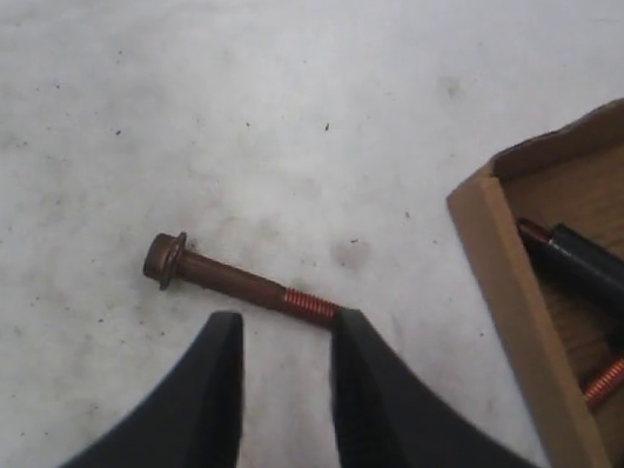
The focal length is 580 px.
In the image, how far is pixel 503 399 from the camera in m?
0.205

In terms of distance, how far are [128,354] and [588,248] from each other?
0.156 m

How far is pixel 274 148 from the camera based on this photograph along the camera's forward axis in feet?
0.683

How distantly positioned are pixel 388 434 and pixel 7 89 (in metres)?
0.190

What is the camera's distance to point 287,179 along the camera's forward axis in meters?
0.207

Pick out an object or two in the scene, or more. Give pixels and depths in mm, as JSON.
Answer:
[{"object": "bolt", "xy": [235, 282], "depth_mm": 191}, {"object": "table", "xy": [89, 78], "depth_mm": 205}]

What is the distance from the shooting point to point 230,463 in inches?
3.95

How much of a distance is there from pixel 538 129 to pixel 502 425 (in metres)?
0.107

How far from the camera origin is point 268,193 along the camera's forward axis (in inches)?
8.12

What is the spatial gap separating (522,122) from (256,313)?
0.400 feet

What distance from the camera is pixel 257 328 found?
20.0 centimetres

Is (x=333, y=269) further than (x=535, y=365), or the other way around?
(x=333, y=269)

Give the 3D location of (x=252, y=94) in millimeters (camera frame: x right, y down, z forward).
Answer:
(-22, -52, 210)

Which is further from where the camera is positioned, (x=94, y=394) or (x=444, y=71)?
(x=444, y=71)

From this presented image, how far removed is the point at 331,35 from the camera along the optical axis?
0.709 ft

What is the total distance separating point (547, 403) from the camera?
18.5cm

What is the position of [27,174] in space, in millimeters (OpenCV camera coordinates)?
(-100, -21, 199)
